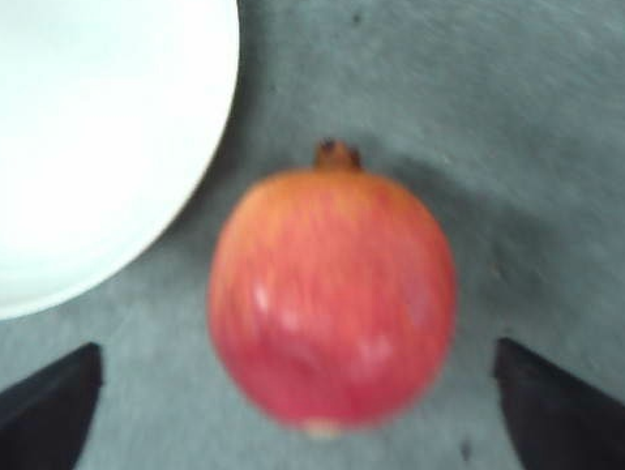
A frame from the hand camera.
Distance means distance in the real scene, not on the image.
straight-line distance the spot at pixel (491, 127) to the spot at pixel (179, 5): 5.3 inches.
measured depth of the spot at pixel (116, 116): 9.6 inches.
estimated depth of the spot at pixel (368, 189): 6.5 inches.
